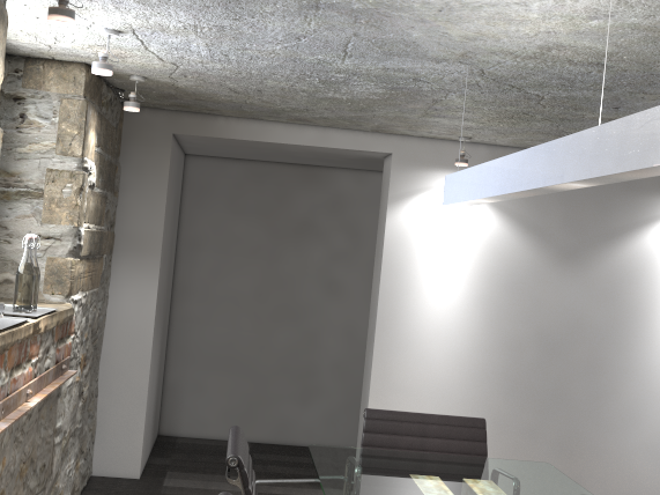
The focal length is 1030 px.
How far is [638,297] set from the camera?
245 inches

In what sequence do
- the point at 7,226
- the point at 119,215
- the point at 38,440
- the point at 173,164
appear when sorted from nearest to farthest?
the point at 38,440 → the point at 7,226 → the point at 119,215 → the point at 173,164

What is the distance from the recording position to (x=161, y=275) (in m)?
6.14

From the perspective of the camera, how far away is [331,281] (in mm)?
7418

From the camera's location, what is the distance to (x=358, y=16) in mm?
3181

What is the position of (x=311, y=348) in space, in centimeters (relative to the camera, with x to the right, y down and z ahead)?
(-13, 73, 741)

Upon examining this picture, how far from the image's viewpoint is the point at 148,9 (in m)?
3.38

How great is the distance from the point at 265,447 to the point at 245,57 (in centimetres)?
386

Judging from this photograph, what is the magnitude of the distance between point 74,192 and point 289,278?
9.70 ft

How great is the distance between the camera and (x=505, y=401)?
6.14 m

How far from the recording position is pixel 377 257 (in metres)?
6.29

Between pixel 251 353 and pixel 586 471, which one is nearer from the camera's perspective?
pixel 586 471

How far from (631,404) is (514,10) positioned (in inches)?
154

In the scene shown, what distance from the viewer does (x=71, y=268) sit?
15.0ft

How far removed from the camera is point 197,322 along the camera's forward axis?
7.33 metres

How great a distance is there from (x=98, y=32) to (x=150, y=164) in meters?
2.13

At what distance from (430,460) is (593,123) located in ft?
6.71

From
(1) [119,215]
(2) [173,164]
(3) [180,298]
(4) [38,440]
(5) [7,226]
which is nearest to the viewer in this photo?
(4) [38,440]

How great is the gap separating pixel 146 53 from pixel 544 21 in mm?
1828

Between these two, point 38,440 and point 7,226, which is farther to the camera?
point 7,226

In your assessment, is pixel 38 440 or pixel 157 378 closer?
pixel 38 440

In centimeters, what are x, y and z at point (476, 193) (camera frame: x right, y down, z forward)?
(47, -17, 326)

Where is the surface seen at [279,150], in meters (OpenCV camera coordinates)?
(-0.32, -0.61, 6.51)
